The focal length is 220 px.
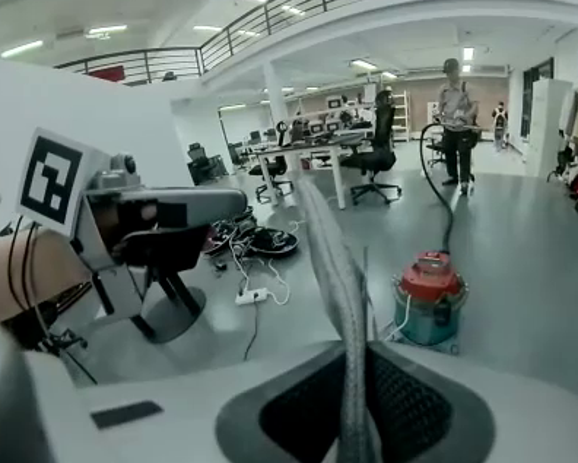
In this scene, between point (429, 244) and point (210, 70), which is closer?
point (429, 244)

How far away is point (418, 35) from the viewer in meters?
2.696

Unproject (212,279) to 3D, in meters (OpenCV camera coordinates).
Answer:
(-0.679, 0.411, 1.955)

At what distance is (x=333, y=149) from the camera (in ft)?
7.253

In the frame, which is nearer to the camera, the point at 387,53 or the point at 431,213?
the point at 431,213

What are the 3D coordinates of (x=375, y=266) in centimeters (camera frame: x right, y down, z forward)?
(61.8, 26.0, 148.1)

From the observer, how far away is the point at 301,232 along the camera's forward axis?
2.272 metres

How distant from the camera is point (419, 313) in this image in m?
0.694

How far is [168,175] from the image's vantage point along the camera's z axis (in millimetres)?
4087

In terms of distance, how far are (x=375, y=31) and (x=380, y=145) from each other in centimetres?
241.7

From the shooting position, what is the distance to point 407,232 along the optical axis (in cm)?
170.8

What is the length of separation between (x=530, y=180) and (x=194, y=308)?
4412 mm

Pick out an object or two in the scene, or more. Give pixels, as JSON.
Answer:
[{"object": "person", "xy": [456, 124]}, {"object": "bag", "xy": [337, 287]}]

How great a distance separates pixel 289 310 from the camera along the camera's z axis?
137.5 centimetres

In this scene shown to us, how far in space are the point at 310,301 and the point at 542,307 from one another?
1441 mm

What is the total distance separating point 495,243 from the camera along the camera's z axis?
120.0 centimetres

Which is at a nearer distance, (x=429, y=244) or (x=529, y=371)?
(x=529, y=371)

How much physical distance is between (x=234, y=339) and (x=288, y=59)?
5024mm
